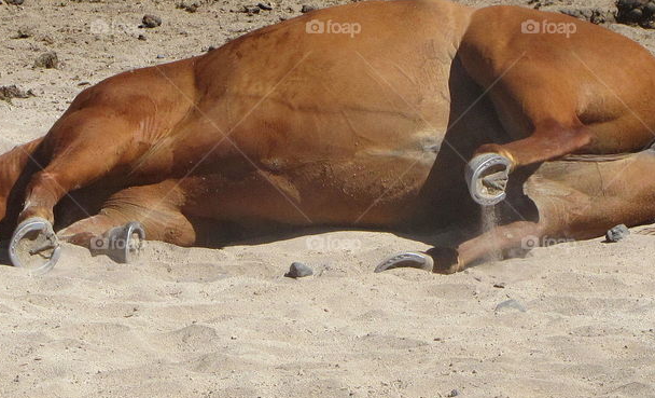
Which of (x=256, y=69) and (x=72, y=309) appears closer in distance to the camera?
(x=72, y=309)

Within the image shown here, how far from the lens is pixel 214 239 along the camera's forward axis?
37.9 feet

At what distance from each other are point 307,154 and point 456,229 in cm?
79

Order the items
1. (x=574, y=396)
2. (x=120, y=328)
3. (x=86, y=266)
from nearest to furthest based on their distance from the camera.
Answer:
(x=574, y=396) < (x=120, y=328) < (x=86, y=266)

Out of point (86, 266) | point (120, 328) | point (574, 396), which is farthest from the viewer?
point (86, 266)

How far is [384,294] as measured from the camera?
962cm

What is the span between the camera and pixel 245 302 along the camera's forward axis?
9.46m

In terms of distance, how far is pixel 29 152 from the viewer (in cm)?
1176

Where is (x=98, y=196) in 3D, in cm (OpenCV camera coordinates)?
(-97, -1, 1169)

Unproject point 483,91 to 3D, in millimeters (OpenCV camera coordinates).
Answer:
(622, -430, 11018)

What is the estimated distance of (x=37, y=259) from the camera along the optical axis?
10.5 meters

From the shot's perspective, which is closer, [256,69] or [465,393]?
[465,393]

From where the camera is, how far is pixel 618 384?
7655 millimetres

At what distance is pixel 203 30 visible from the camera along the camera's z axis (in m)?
18.0

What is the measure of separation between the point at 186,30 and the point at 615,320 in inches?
373

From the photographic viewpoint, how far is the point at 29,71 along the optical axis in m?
16.3

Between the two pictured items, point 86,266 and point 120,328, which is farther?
point 86,266

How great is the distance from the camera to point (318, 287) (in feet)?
32.1

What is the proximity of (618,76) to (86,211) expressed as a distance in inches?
94.0

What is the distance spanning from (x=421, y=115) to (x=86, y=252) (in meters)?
1.44

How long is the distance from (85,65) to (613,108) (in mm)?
6365

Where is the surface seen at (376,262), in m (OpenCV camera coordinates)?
(0.19, 0.24, 10.55)

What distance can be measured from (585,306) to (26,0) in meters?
10.7
